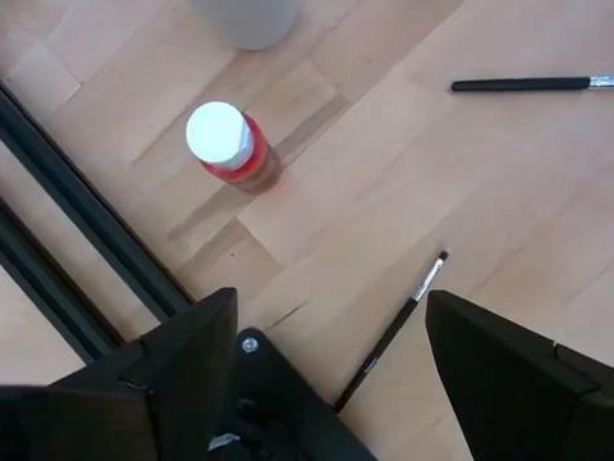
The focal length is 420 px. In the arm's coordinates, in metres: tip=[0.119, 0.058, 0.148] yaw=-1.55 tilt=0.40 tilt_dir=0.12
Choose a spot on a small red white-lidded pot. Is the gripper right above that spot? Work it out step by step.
Small red white-lidded pot: at (221, 138)
Where the gripper would land: (319, 275)
Offset right in the picture ~ -0.044 m
Offset up in the picture ~ 0.063 m
Picture right, in the arm's axes = (cos(yaw), sin(yaw)) = (cos(-1.55), sin(-1.55)) = (0.021, -1.000)
Picture up, in the arm's axes = (-sin(yaw), cos(yaw)) = (1.000, 0.021)
Move = offset right * picture right + offset up * picture up = -0.044 * (0.021, -1.000) + 0.063 * (1.000, 0.021) = (0.062, 0.045) m
Target = tip + move = (0.119, 0.058) + (0.062, 0.045) = (0.181, 0.103) m
Length of the move = sqrt(0.062**2 + 0.045**2) = 0.077 m
Lined up (within 0.02 m)? 0.077 >= 0.02, so no
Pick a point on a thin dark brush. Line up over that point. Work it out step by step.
Thin dark brush: at (393, 329)
Where the gripper would land: (319, 275)
Offset right in the picture ~ 0.047 m
Offset up in the picture ~ -0.035 m
Picture right, in the arm's axes = (cos(yaw), sin(yaw)) = (cos(-1.55), sin(-1.55)) = (0.021, -1.000)
Picture up, in the arm's axes = (-sin(yaw), cos(yaw)) = (1.000, 0.021)
Move = offset right * picture right + offset up * picture up = 0.047 * (0.021, -1.000) + (-0.035) * (1.000, 0.021) = (-0.034, -0.048) m
Target = tip + move = (0.119, 0.058) + (-0.034, -0.048) = (0.085, 0.010) m
Length of the move = sqrt((-0.034)**2 + (-0.048)**2) = 0.059 m
Lined up before moving (within 0.02 m)? 0.059 >= 0.02, so no
